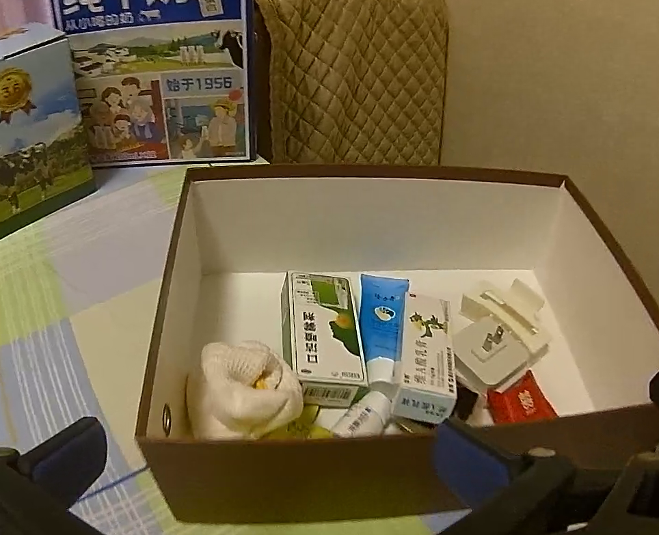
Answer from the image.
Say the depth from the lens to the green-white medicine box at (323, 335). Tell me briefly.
About 0.380 m.
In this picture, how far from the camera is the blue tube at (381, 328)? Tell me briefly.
About 0.422 m.
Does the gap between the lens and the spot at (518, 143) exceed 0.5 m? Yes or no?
Yes.
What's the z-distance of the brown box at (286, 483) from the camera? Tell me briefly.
Roughly 0.256 m.
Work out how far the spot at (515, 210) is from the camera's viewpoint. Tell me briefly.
That's 0.454 m.
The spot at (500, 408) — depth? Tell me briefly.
0.356 m, roughly.
